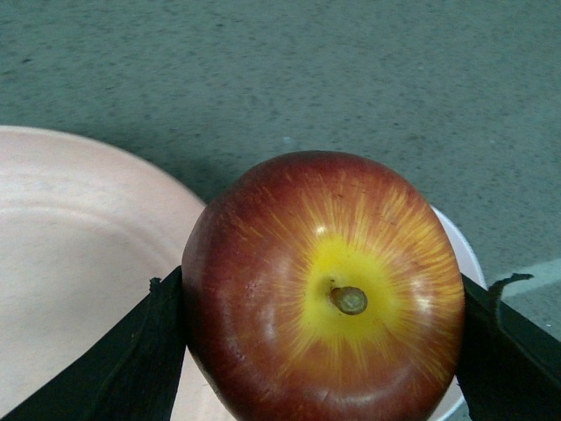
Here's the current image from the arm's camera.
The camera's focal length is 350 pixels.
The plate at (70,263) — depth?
166 mm.
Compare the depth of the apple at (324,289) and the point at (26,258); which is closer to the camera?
The apple at (324,289).
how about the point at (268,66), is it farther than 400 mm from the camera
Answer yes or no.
No.
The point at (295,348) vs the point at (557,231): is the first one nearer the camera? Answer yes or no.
Yes.
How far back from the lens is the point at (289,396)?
72 mm.
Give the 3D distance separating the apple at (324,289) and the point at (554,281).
284 mm.
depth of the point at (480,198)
264 mm.
